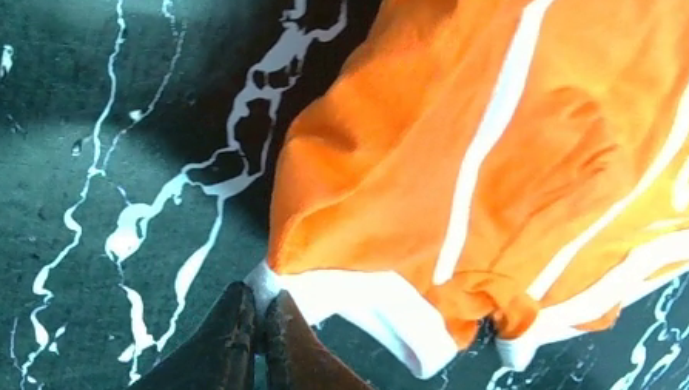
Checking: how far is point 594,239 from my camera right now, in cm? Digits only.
29.8
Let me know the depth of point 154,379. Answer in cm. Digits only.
8.7
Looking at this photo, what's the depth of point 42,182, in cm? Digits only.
17.4
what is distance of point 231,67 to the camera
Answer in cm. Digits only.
19.0
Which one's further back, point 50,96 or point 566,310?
point 566,310
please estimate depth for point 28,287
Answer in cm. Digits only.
18.8
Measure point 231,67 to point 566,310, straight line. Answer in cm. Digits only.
20.8
